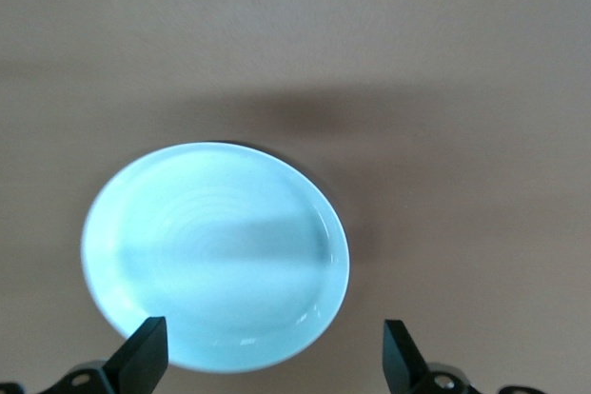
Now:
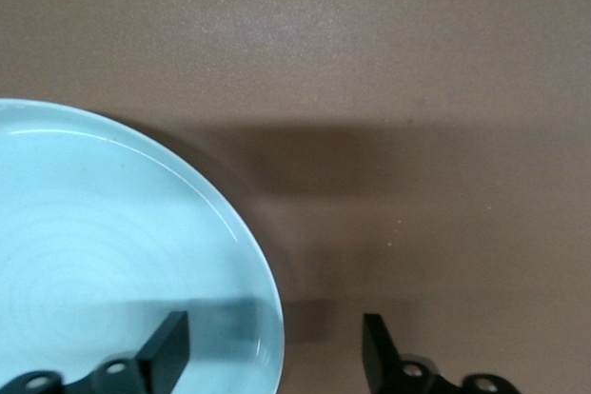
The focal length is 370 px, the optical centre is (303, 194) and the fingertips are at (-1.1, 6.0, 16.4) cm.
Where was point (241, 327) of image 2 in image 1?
[321, 252]
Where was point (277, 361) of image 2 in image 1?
[345, 267]
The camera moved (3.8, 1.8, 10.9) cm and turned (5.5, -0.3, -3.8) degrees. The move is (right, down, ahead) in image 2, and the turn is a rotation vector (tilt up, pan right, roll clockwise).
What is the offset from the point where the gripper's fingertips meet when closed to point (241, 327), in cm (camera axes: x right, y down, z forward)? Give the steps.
In image 1: (321, 252)
Lens distortion: small
With the camera's turn undone = (321, 252) rotated by (-5.5, 0.3, 3.8) degrees = (318, 290)
Disparity in x = 318 - 241 = 77 px
Pixels from centre = 318 - 303 = 15 px
Depth = (focal length * move right - pixels from centre * move ahead) / disparity = (370 * 3.8 - 15 * 10.9) / 77 = (1406 - 163.5) / 77 = 1242.5 / 77 = 16.1 cm
Right of the camera = (x - centre x) * depth / focal length = (241 - 303) * 16.1 / 370 = -2.7 cm
Down from the camera = (y - centre y) * depth / focal length = (327 - 194) * 16.1 / 370 = 5.8 cm
Offset = (right, down, depth) - fingertips = (-2.7, 5.8, 16.1) - (-1.1, 6.0, 16.4) = (-1.6, -0.2, -0.3) cm
Is that point where the fingertips would close? yes
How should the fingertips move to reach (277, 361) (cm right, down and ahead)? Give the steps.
In image 1: (345, 267)
Lens distortion: small
With the camera's turn undone = (345, 267) rotated by (-5.5, 0.3, 3.8) degrees = (342, 308)
Disparity in x = 342 - 277 = 65 px
Pixels from centre = 342 - 303 = 39 px
Depth = (focal length * move right - pixels from centre * move ahead) / disparity = (370 * 3.8 - 39 * 10.9) / 65 = (1406 - 425.1) / 65 = 980.9 / 65 = 15.1 cm
Right of the camera = (x - centre x) * depth / focal length = (277 - 303) * 15.1 / 370 = -1.1 cm
Down from the camera = (y - centre y) * depth / focal length = (361 - 194) * 15.1 / 370 = 6.8 cm
Offset = (right, down, depth) - fingertips = (-1.1, 6.8, 15.1) - (-1.1, 6.0, 16.4) = (0.0, 0.8, -1.3) cm
Is that point where the fingertips would close? yes
